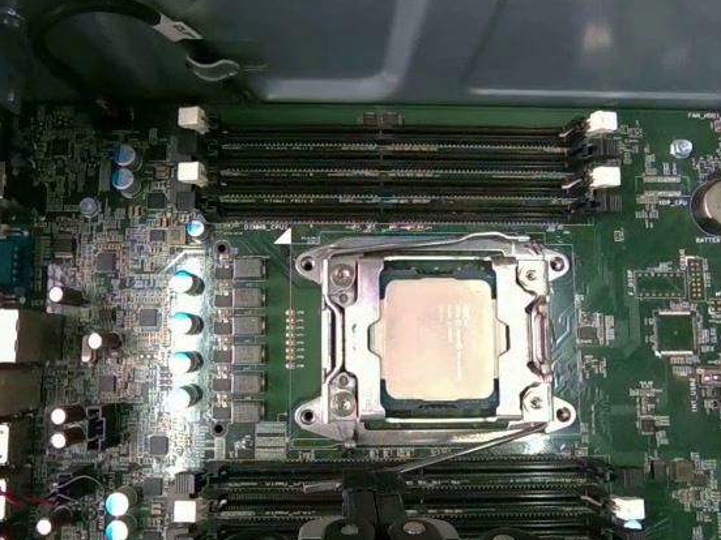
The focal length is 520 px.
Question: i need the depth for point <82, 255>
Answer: 18.8 cm.

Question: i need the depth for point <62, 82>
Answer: 17.8 cm.

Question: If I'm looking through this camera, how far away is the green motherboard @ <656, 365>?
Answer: 19.6 cm.

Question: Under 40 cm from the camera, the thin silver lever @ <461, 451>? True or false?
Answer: True.

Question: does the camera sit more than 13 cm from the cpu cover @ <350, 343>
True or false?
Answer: True.

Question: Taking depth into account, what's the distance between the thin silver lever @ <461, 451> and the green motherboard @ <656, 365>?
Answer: 8.1 cm.

